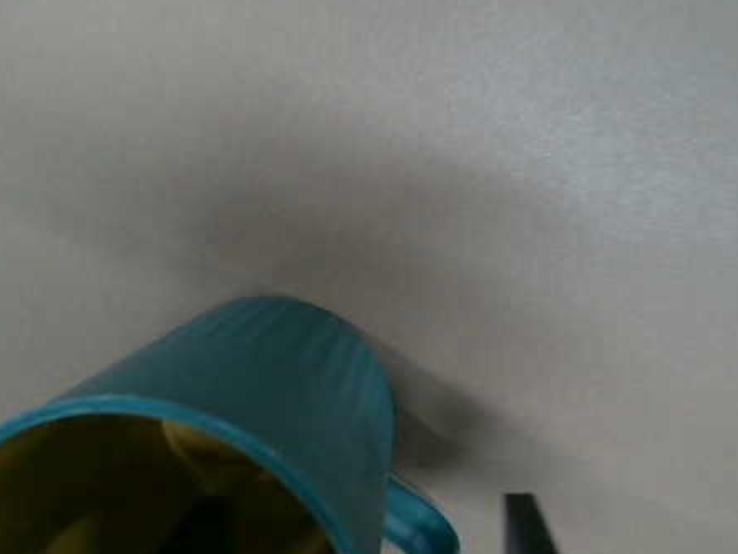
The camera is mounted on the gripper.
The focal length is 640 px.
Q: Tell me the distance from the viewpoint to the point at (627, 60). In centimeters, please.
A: 17 cm
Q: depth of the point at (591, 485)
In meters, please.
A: 0.19 m
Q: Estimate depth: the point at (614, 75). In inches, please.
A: 7 in
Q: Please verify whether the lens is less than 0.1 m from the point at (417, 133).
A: Nope
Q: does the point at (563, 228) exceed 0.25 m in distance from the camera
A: Nope
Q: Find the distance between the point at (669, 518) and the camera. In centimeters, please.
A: 19 cm
